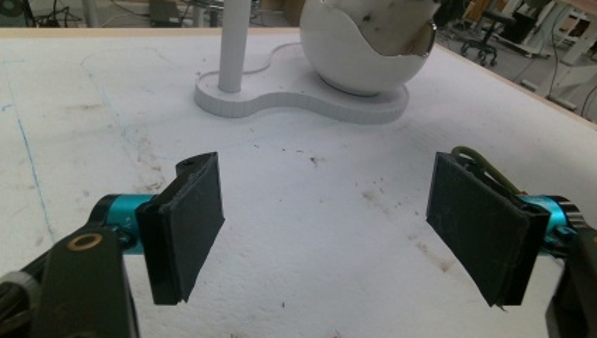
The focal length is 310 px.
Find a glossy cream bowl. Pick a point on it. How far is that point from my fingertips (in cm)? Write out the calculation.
Where the fingertips would meet: pixel (324, 189), depth ≈ 11.4 cm
Glossy cream bowl: pixel (365, 73), depth ≈ 28.6 cm
Ahead = object depth − fingertip depth = 28.6 − 11.4 = 17.2 cm
Right of the fingertips ≈ 5.3 cm
Down from the fingertips ≈ -9.7 cm
Distance = √(ahead² + right² + down²) = √(17.2² + 5.3² + (-9.7)²) = 20.4 cm
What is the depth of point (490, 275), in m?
0.078
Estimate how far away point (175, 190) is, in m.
0.077
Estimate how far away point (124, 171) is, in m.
0.195
